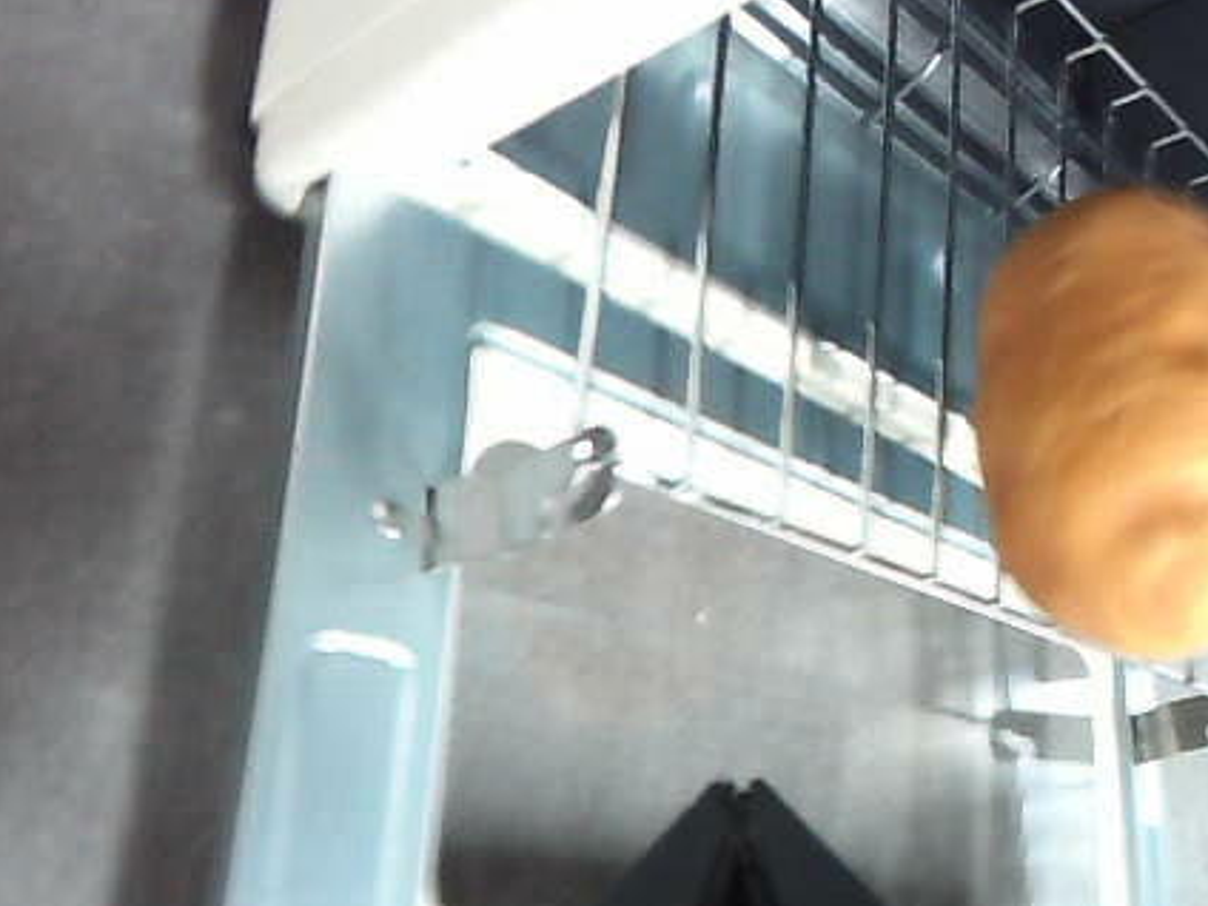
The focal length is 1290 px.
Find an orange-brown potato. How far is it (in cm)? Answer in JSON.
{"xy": [1143, 403], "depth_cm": 24.7}
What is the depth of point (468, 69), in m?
0.197
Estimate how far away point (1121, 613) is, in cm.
25.4
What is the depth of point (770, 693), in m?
0.335
